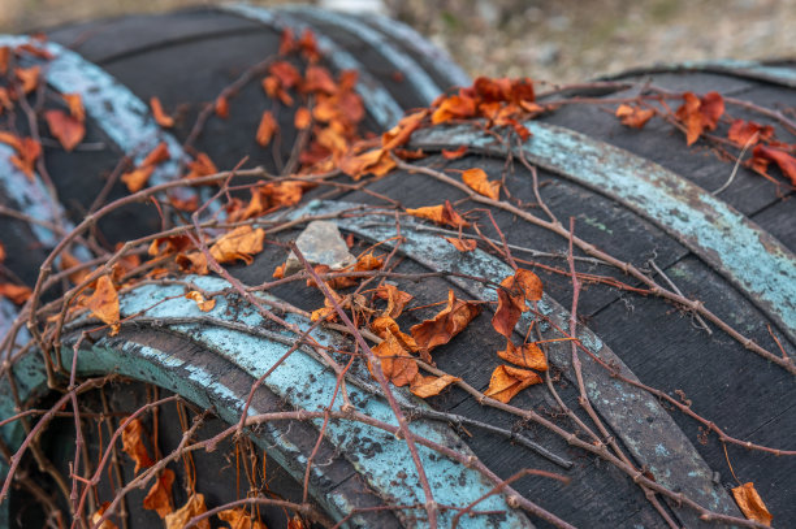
[request] From where this photo was taken, how far away is the withered leaf located at (445, 322)?
[reply] About 0.786 m
[request] How far is the rust-colored foliage located at (515, 299) from where the picture was taken?
[reply] About 0.780 m
[request] What's the minimum gripper opening that fits around the small rock?
[reply] About 0.040 m
[request] For this image, determine the depth of the small rock.
[reply] About 0.886 m
